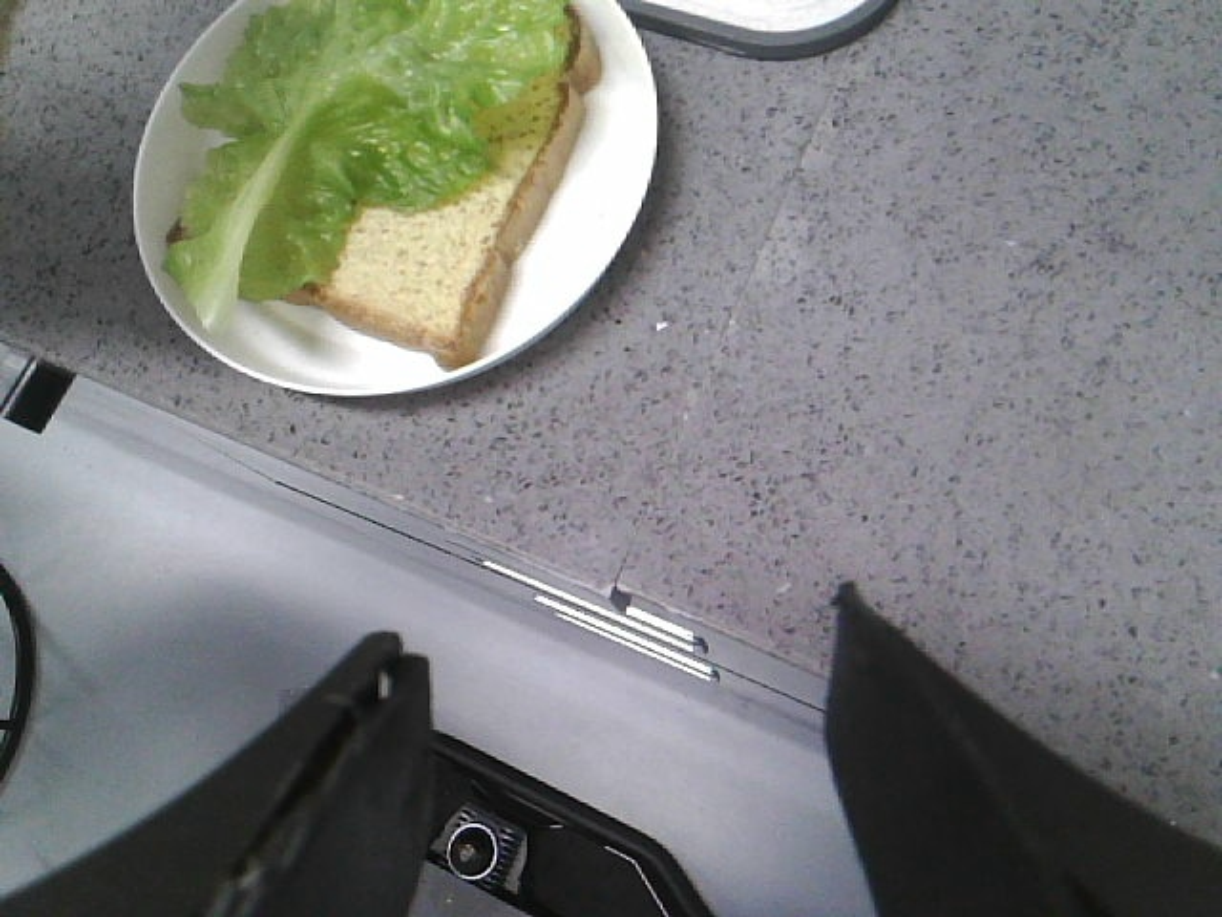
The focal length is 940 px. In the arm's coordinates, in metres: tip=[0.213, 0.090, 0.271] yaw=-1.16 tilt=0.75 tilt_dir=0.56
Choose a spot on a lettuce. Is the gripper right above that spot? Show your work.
Lettuce: at (365, 115)
Going straight down, the gripper lands at: (759, 802)
Gap right in the image ≈ -0.097 m
Gap up in the image ≈ 0.199 m
Image right, in the arm's axes = (cos(yaw), sin(yaw)) = (cos(-1.16), sin(-1.16)) = (0.399, -0.917)
Image up, in the arm's axes = (-sin(yaw), cos(yaw)) = (0.917, 0.399)
Move = gap right · image right + gap up · image up = -0.097 · (0.399, -0.917) + 0.199 · (0.917, 0.399) = (0.144, 0.168) m
Target = tip + move = (0.213, 0.090) + (0.144, 0.168) = (0.357, 0.258) m
Length of the move = √(0.144² + 0.168²) = 0.221 m
Lined up (within 0.02 m)? 0.221 ≥ 0.02, so no
